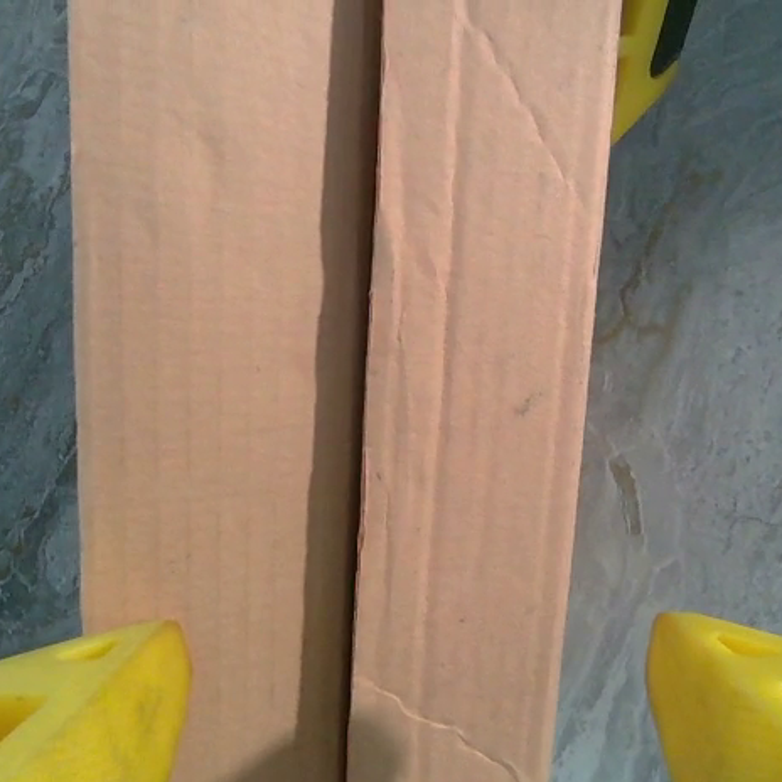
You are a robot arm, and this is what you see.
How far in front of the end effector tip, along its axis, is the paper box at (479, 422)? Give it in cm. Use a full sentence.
The axial distance from the jaws to the paper box at (479, 422) is 1.6 centimeters.
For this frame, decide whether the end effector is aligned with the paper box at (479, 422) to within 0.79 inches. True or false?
False.
